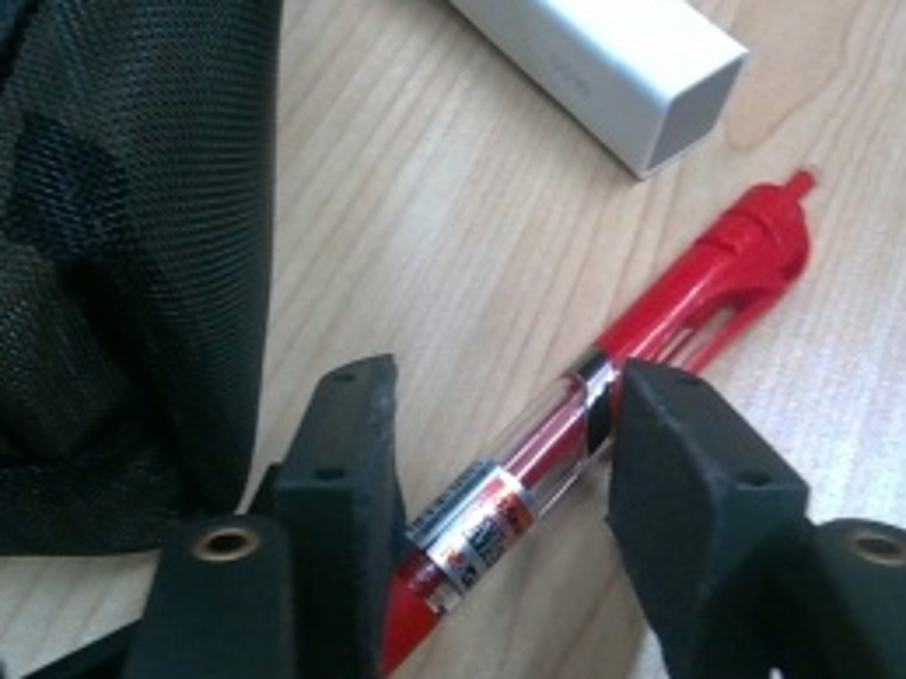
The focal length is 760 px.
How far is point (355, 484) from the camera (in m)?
0.07
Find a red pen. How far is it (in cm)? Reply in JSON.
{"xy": [729, 278], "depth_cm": 10.5}
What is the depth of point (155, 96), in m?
0.07
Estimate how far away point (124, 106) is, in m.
0.06
